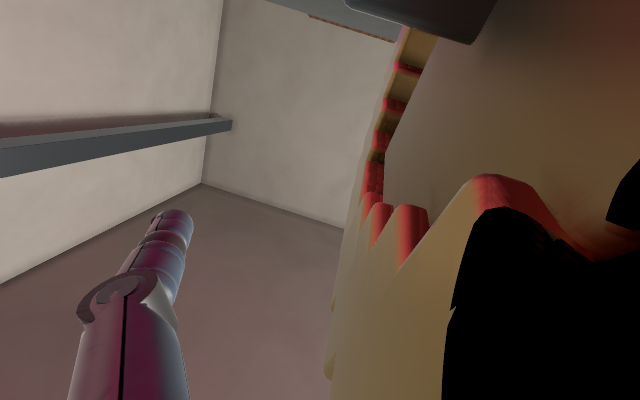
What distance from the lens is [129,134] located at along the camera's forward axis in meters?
0.913

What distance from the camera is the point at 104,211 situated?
43.91 inches

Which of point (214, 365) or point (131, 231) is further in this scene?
point (131, 231)

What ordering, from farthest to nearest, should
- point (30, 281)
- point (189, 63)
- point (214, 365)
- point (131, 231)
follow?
point (189, 63) → point (131, 231) → point (30, 281) → point (214, 365)

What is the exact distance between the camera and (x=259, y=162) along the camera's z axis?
1.760 meters

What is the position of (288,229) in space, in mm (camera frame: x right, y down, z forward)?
(-197, 185, 1625)

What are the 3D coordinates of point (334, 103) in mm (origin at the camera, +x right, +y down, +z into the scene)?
(88, -584, 1573)

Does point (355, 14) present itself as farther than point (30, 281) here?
No

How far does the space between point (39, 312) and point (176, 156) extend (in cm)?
92.7

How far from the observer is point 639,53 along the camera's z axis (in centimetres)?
1.4

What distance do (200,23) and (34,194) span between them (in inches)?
41.92

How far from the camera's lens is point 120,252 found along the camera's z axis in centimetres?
106.7

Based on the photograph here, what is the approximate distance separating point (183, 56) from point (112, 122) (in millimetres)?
508

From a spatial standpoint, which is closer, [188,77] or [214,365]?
[214,365]

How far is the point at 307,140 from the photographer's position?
1669 mm

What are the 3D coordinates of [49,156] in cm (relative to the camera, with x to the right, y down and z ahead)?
(-71.1, -11.4, 68.2)

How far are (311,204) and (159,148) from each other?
3.124 ft

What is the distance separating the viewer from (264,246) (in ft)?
4.561

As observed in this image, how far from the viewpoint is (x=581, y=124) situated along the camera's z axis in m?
0.016

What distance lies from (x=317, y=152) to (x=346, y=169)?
0.720 feet

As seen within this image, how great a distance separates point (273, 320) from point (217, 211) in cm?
83.8

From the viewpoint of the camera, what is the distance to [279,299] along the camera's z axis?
108.3cm

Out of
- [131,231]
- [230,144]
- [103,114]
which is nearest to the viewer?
[103,114]
